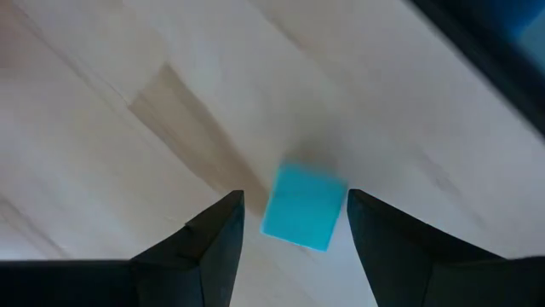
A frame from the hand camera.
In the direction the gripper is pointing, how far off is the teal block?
0.5 centimeters
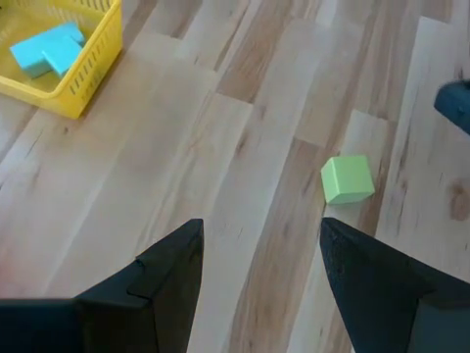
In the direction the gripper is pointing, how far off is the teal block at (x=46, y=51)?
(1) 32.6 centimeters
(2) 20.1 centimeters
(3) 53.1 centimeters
2
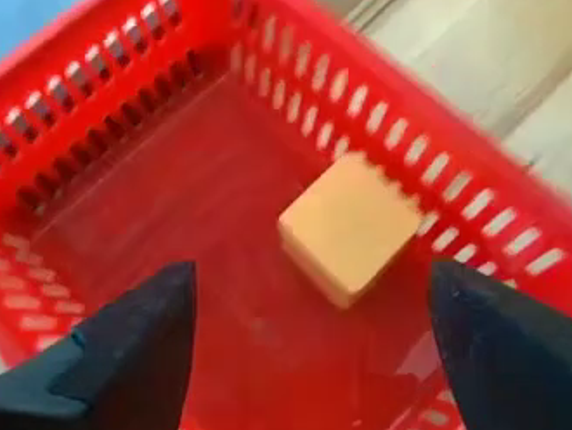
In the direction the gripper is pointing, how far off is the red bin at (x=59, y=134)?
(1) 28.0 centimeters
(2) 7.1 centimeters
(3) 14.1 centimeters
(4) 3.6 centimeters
2
